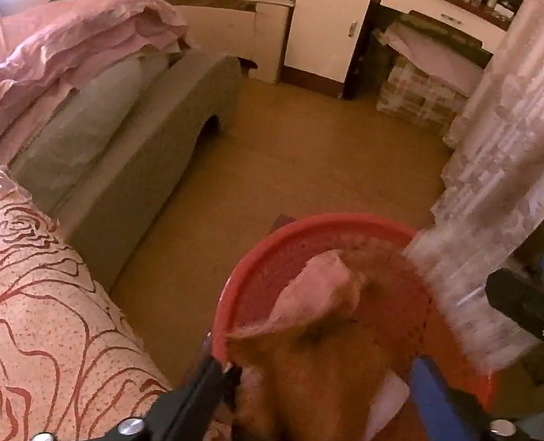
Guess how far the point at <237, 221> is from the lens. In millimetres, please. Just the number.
926

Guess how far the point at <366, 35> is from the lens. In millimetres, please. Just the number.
1199

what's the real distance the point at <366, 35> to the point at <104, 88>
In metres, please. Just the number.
1.048

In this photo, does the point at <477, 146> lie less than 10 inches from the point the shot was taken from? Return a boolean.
false

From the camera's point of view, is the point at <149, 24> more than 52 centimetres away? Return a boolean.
true

